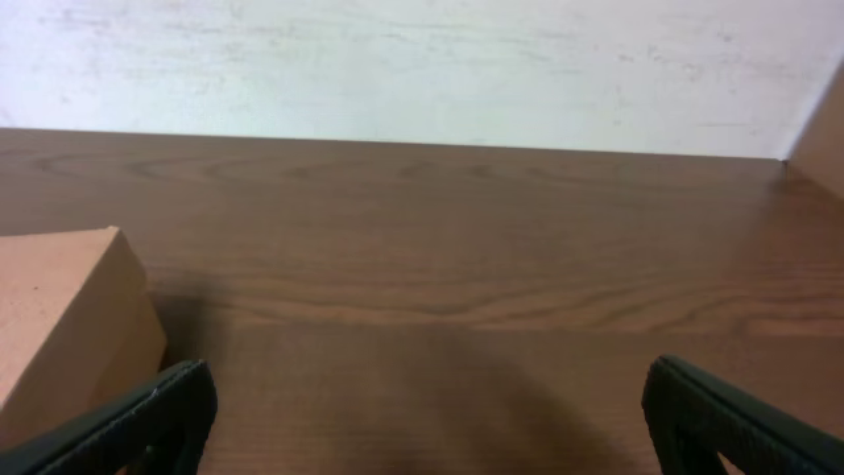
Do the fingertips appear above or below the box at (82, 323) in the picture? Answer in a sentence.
In the picture, the fingertips are below the box at (82, 323).
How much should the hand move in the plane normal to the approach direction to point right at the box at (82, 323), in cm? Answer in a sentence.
The sideways and vertical offset from the gripper's axis to the box at (82, 323) is 16.3 centimetres to the left and 5.3 centimetres down.
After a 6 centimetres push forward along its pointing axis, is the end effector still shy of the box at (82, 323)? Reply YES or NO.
YES
